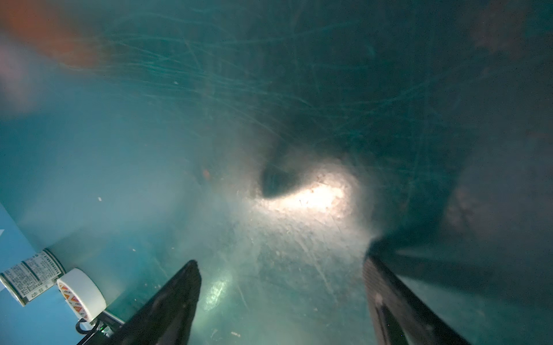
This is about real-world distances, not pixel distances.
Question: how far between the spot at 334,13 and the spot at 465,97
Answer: about 1.9 inches

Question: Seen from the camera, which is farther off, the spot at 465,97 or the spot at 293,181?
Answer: the spot at 293,181

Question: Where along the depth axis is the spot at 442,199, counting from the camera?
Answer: about 2.9 inches

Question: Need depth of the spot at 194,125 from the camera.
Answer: about 4.4 inches

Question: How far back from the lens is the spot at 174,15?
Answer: about 3.6 inches

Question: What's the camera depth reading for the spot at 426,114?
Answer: about 2.6 inches

